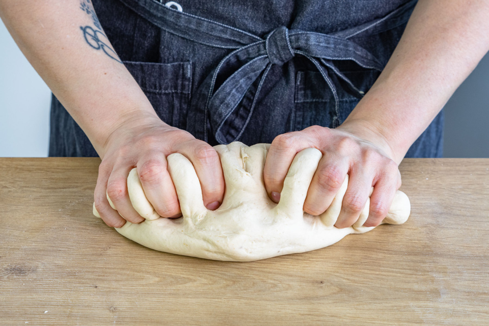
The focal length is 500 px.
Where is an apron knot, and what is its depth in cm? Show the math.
Pixel: (279, 46)
Edges: (278, 27), (279, 65)
Size in pixels = √((279 − 278)² + (65 − 27)²) = 38 px
True size ≈ 4.1 cm
Depth = focal length × true size / size in pixels = 500 × 4.1 / 38 = 53.9 cm
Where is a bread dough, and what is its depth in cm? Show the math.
Pixel: (246, 210)
Edges: (96, 213), (409, 208)
Size in pixels = √((409 − 96)² + (213 − 208)²) = 313 px
True size ≈ 26.6 cm
Depth = focal length × true size / size in pixels = 500 × 26.6 / 313 = 42.5 cm
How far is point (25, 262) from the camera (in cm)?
43.1
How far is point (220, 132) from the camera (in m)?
0.57
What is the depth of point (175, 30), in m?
0.56
